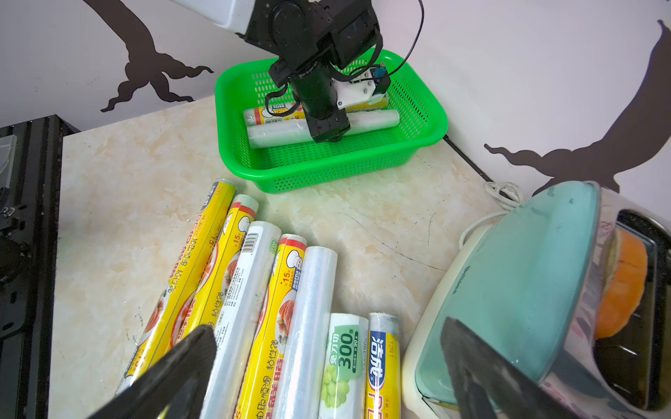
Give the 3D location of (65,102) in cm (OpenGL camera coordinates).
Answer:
(-54.5, 19.0, -48.7)

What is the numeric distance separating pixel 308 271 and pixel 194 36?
0.534 m

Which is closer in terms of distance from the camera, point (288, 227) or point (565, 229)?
point (565, 229)

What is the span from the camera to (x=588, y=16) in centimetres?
30.4

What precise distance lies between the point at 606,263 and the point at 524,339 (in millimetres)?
83

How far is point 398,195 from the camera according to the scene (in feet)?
1.407

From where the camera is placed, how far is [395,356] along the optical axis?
27.3cm

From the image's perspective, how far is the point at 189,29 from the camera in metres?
0.499

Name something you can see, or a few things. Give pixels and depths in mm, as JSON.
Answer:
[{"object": "desk", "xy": [120, 181], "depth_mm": 417}]

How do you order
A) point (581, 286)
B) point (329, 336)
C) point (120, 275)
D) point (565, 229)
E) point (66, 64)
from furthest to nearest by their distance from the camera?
point (66, 64)
point (120, 275)
point (329, 336)
point (565, 229)
point (581, 286)

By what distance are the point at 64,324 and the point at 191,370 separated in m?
0.385

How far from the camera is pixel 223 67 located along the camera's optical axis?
581 millimetres

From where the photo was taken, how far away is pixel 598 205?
20.2cm

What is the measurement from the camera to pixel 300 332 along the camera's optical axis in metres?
0.279

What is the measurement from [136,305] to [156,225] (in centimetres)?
11.4

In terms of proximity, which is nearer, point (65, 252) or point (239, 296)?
point (239, 296)

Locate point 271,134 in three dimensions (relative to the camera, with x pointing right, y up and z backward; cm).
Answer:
(-10.5, 11.8, -44.7)

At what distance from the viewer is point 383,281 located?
350 mm
